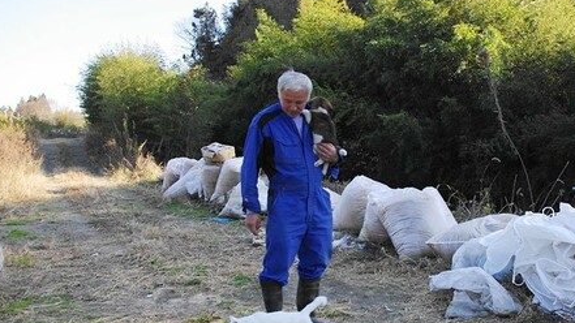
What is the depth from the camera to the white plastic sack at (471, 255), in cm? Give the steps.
Edge pixels: (452, 258), (486, 258)
Physical size parallel to the image plane ~ 21.8 cm
Size in the image = 486 - 452 = 34 px
Focal length ~ 590 px
Depth = focal length * physical size / size in the image = 590 * 21.8 / 34 = 378.3 cm
